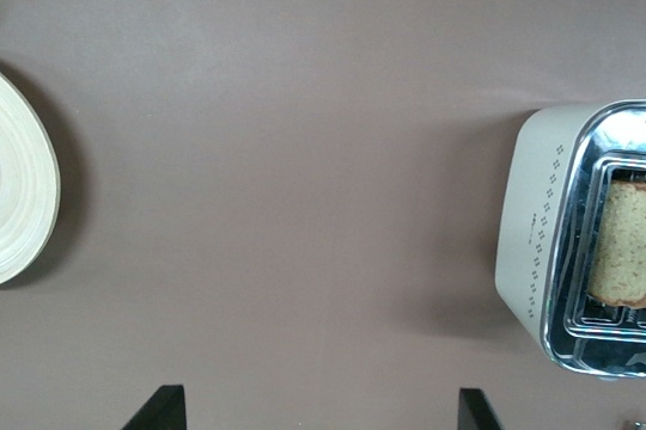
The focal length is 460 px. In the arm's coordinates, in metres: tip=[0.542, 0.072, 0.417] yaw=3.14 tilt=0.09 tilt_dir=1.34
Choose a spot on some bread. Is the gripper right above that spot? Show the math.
Bread: pixel (635, 243)
Where the gripper would land: (351, 210)
Gap right in the image: about 0.240 m
Gap up in the image: about 0.000 m
Image right, in the arm's axes = (cos(yaw), sin(yaw)) = (cos(3.14), sin(3.14)) = (-1.000, 0.002)
Image up, in the arm's axes = (-sin(yaw), cos(yaw)) = (-0.002, -1.000)
Move = gap right * image right + gap up * image up = 0.240 * (-1.000, 0.002) + 0.000 * (-0.002, -1.000) = (-0.240, 0.000) m
Goal = tip + move = (0.542, 0.072) + (-0.240, 0.000) = (0.302, 0.072) m
Distance to move = sqrt((-0.240)^2 + 0.000^2) = 0.240 m
Lined up (within 0.02 m)? 0.240 >= 0.02, so no
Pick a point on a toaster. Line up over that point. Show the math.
Toaster: pixel (547, 228)
Where the gripper would land: (351, 210)
Gap right in the image: about 0.182 m
Gap up in the image: about 0.004 m
Image right, in the arm's axes = (cos(yaw), sin(yaw)) = (cos(3.14), sin(3.14)) = (-1.000, 0.002)
Image up, in the arm's axes = (-sin(yaw), cos(yaw)) = (-0.002, -1.000)
Move = gap right * image right + gap up * image up = 0.182 * (-1.000, 0.002) + 0.004 * (-0.002, -1.000) = (-0.182, -0.004) m
Goal = tip + move = (0.542, 0.072) + (-0.182, -0.004) = (0.360, 0.068) m
Distance to move = sqrt((-0.182)^2 + (-0.004)^2) = 0.182 m
Lined up before moving (within 0.02 m)? 0.182 >= 0.02, so no
